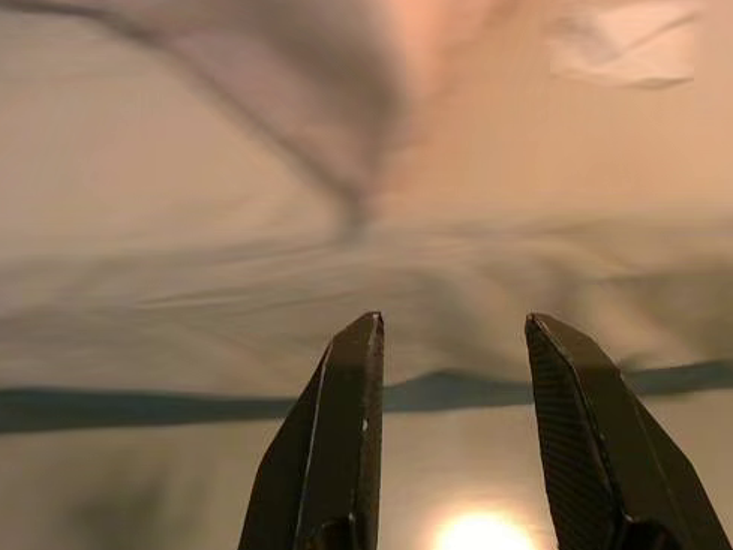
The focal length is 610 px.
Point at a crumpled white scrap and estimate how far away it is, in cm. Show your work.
Location: (628, 44)
Edges: (549, 44), (693, 44)
Span in pixels = 693 − 549 = 144 px
Physical span ≈ 11.2 cm
Distance from the camera = focal length × physical span ÷ span in pixels = 610 × 11.2 ÷ 144 = 47.4 cm
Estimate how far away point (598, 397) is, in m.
0.081
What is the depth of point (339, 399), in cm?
8.2
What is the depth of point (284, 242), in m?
0.375
